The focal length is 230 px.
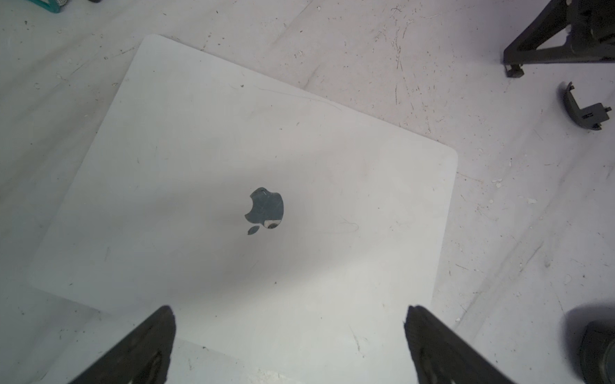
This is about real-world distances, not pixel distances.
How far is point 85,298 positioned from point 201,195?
107 mm

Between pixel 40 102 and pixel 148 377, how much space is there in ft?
0.822

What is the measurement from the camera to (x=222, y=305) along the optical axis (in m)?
0.176

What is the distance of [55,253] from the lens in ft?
0.541

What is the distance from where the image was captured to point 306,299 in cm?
18.5

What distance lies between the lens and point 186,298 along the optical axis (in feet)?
0.573

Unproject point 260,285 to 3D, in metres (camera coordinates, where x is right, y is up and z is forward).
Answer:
(-0.037, -0.069, 0.182)

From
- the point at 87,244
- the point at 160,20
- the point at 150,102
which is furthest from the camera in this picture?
the point at 160,20

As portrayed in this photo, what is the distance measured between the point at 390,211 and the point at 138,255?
0.677 feet

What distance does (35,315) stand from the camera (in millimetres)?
168

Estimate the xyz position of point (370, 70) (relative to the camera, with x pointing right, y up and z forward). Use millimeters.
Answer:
(64, 116, 239)

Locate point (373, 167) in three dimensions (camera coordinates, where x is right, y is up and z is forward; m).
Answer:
(0.058, 0.021, 0.210)

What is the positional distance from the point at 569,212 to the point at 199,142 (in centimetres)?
36.0

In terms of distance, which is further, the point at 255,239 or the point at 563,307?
the point at 563,307

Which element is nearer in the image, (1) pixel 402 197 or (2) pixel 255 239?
(2) pixel 255 239

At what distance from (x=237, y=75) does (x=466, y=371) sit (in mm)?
230

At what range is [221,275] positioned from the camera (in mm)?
180

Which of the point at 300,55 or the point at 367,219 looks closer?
the point at 367,219

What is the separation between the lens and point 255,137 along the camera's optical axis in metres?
0.199

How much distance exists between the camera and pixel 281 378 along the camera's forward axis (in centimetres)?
18.6

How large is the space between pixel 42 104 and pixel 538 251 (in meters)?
0.470

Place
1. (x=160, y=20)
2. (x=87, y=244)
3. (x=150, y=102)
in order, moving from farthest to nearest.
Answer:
1. (x=160, y=20)
2. (x=150, y=102)
3. (x=87, y=244)

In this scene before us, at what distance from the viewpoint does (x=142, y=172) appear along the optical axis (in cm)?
18.4
